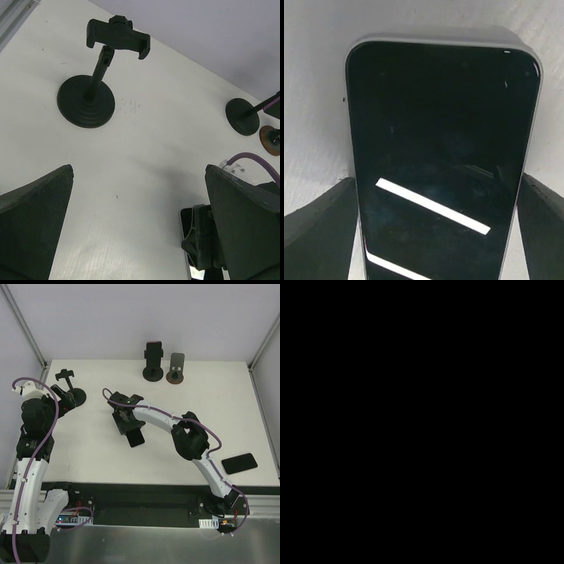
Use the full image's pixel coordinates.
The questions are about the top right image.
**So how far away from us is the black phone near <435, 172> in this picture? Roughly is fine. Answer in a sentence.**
In this image, the depth of the black phone near <435, 172> is roughly 136 millimetres.

